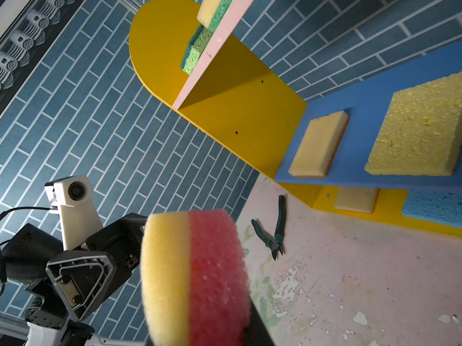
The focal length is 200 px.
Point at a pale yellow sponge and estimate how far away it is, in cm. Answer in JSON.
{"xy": [325, 130], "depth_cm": 36.9}
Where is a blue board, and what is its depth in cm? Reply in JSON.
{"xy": [365, 99], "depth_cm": 35.1}
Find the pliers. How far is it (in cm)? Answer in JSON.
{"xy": [274, 243], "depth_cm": 55.2}
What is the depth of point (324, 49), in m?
0.516
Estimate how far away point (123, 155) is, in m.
0.720
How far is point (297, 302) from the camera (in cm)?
43.3
